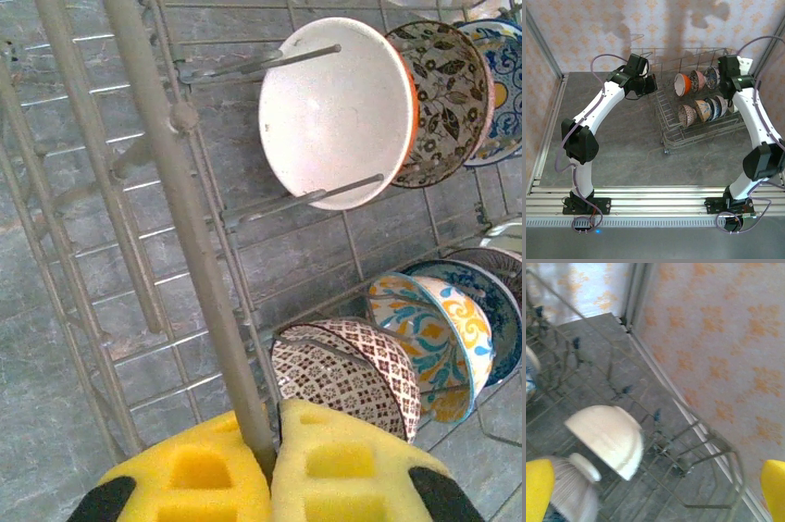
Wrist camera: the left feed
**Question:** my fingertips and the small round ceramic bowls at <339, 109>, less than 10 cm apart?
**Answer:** No

